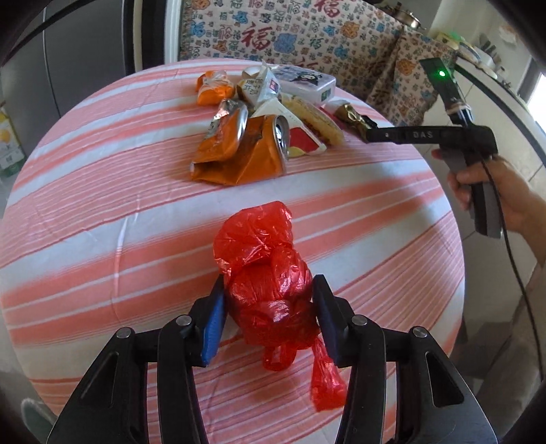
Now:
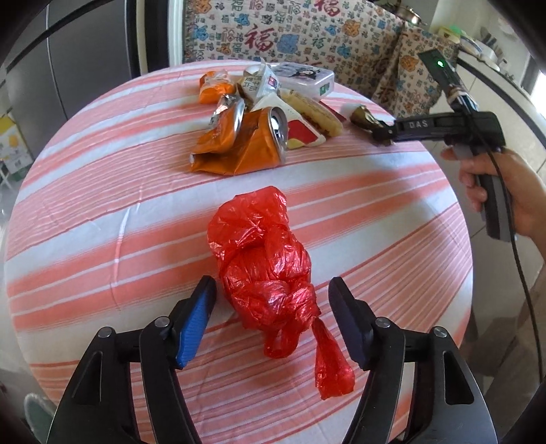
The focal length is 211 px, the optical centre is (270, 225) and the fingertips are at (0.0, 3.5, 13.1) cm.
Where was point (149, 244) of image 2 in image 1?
[150, 257]
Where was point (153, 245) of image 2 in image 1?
[155, 259]
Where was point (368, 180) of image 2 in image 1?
[368, 190]
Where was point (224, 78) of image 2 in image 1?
[223, 79]
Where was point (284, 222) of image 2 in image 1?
[290, 241]
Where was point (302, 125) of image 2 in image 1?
[303, 133]
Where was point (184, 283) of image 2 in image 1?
[188, 299]
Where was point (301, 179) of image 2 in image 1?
[303, 189]
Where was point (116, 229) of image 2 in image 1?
[114, 240]
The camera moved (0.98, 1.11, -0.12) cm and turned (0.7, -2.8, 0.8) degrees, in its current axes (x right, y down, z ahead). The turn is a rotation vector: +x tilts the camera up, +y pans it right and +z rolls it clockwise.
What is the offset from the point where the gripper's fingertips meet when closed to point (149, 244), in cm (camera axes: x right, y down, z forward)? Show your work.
Same point in image 1: (150, 257)
Lens distortion: too large to triangulate
Depth by eye ≈ 12.7 cm
Right of the camera ≈ -8.3 cm
Down from the camera ≈ 1.3 cm
From the fingertips = (right, down, depth) - fingertips = (-8.3, 1.3, 12.7) - (0.0, 3.5, 13.1) = (-8.3, -2.2, -0.4) cm
Between the fingers? no
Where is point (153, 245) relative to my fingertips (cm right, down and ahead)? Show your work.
Same point in image 1: (155, 259)
Lens distortion: too large to triangulate
Depth by eye ≈ 12.7 cm
Right of the camera ≈ -8.0 cm
Down from the camera ≈ 1.4 cm
From the fingertips = (right, down, depth) - fingertips = (-8.0, 1.4, 12.7) - (0.0, 3.5, 13.1) = (-8.0, -2.1, -0.4) cm
Between the fingers? no
